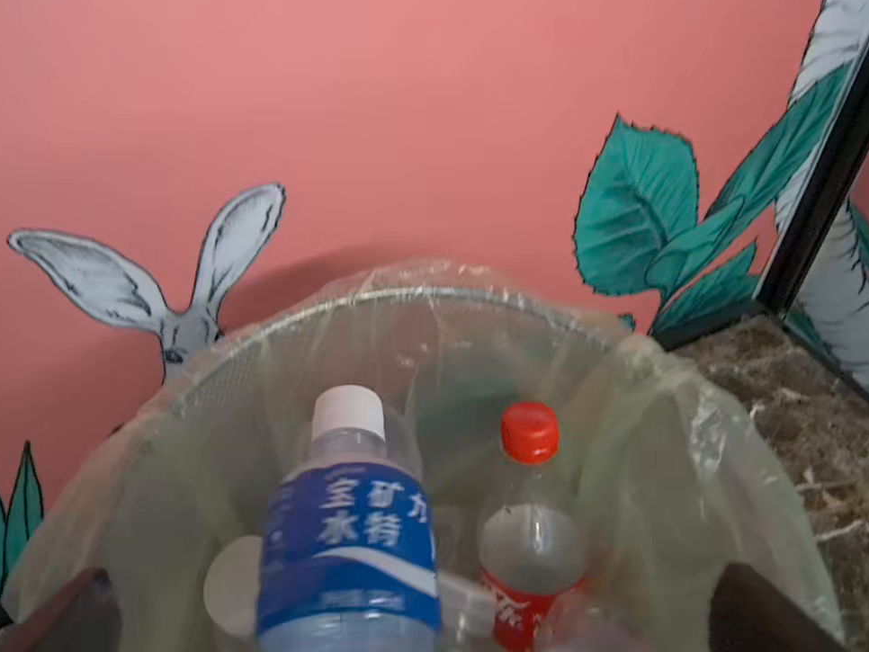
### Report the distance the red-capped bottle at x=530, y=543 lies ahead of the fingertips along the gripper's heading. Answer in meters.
0.164

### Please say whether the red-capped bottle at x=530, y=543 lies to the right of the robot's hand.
yep

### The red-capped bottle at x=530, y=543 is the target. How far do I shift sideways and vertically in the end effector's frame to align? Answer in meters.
0.068 right; 0.190 down

